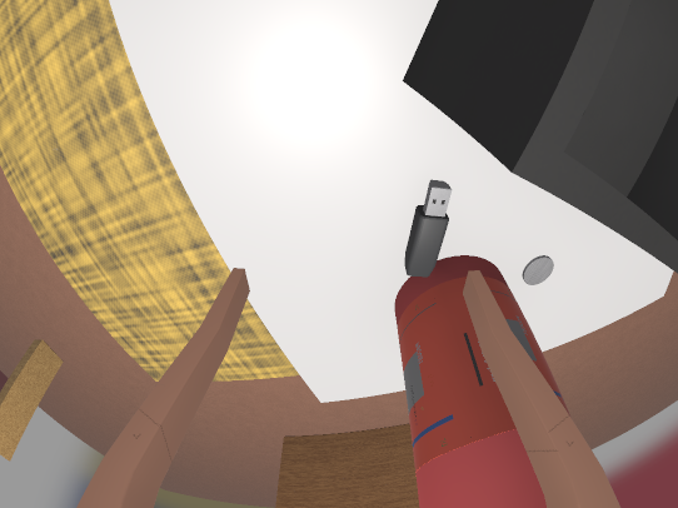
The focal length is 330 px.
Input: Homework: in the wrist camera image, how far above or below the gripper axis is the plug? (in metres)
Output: 0.008 m up
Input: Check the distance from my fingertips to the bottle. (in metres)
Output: approx. 0.051 m
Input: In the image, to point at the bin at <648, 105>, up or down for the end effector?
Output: up
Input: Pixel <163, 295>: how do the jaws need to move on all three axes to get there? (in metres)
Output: 0.105 m to the left, then 0.043 m down, then 0.029 m forward
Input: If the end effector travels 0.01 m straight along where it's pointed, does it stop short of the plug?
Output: yes
